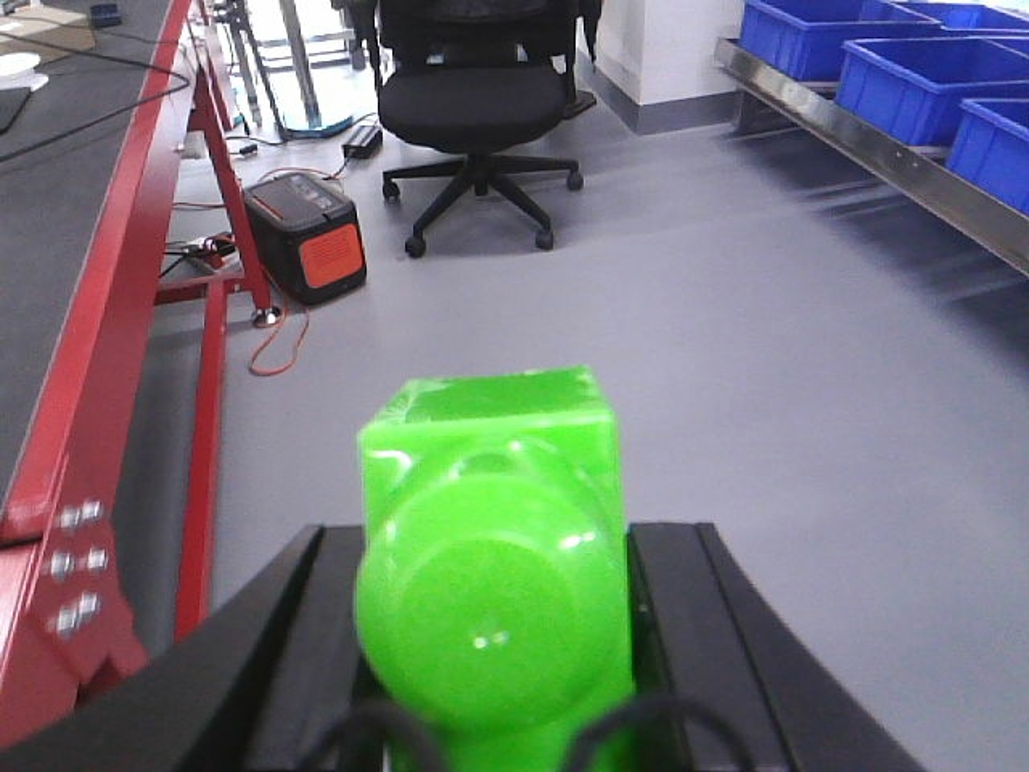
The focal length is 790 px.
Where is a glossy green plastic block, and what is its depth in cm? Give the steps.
Position in the image: (483, 467)
Opposite edges: (357, 580), (628, 565)
Span in pixels = sqrt((628 - 357)**2 + (580 - 565)**2) = 271 px
Actual span ~ 3.0 cm
Distance = focal length * actual span / span in pixels = 790 * 3.0 / 271 = 8.7 cm
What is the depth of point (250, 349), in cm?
199.2
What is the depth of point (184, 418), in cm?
180.1
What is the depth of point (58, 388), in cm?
68.5
